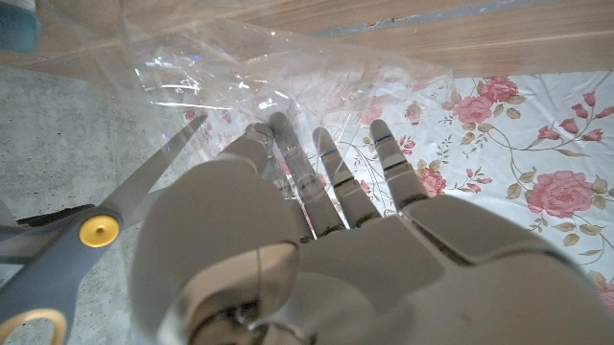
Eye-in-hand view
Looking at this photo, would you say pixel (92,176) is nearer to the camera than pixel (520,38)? no
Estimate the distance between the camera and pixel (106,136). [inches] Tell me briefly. Approximately 28.8 in.
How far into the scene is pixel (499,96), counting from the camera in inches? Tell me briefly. 16.4 in, roughly.
